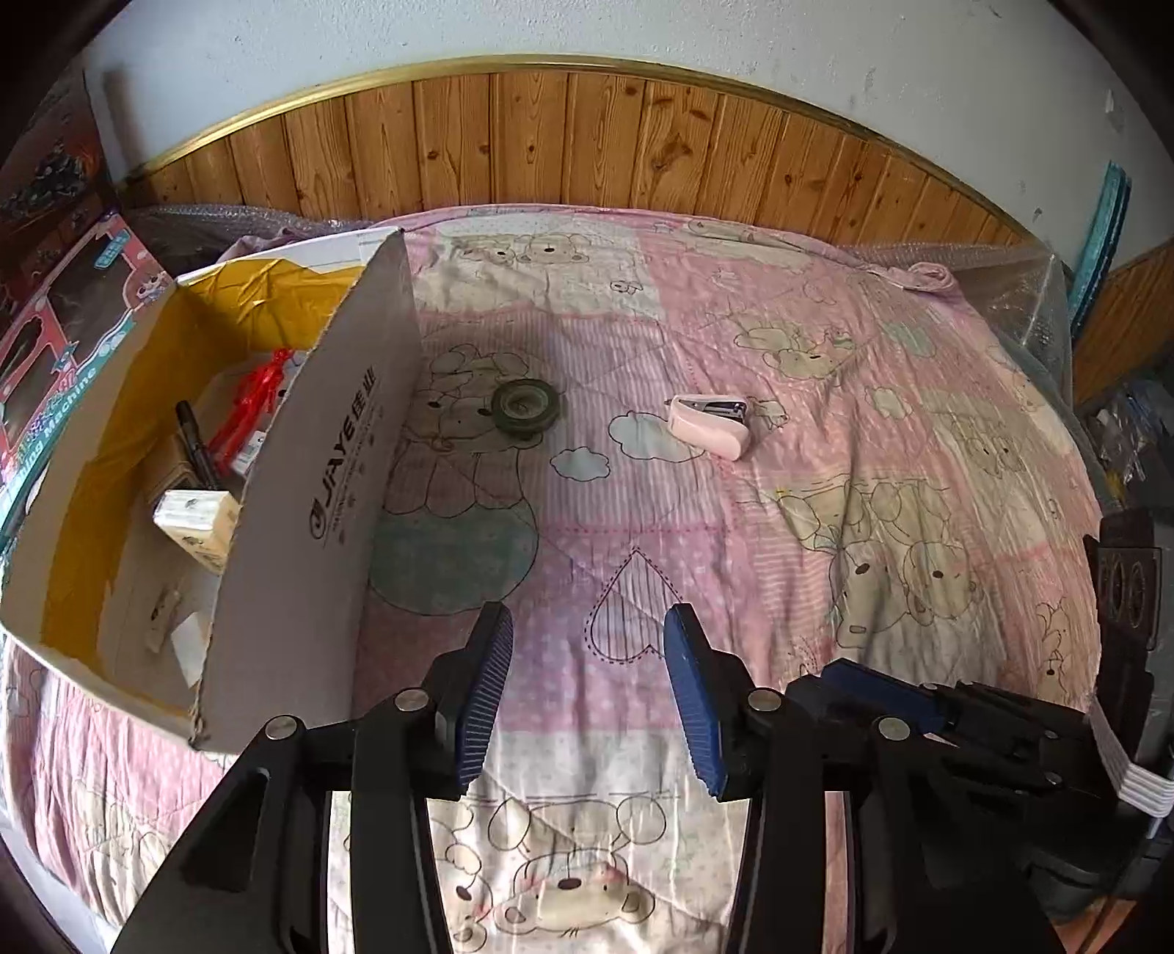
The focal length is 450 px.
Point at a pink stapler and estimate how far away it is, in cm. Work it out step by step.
Position in the image: (710, 423)
Opposite edges: (667, 426), (748, 428)
Size in the image = sqrt((748 - 667)**2 + (428 - 426)**2) = 81 px
Actual size ~ 5.7 cm
Distance = focal length * actual size / size in the image = 450 * 5.7 / 81 = 31.7 cm
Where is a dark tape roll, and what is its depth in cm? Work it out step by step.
Position in the image: (523, 406)
Opposite edges: (490, 409), (560, 409)
Size in the image = 560 - 490 = 70 px
Actual size ~ 5.0 cm
Distance = focal length * actual size / size in the image = 450 * 5.0 / 70 = 32.1 cm
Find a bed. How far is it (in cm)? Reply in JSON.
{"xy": [844, 470], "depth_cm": 30.1}
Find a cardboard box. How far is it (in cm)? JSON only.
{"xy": [323, 470], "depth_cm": 18.0}
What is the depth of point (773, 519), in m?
0.280
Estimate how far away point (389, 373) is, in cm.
25.8
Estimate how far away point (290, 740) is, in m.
0.060
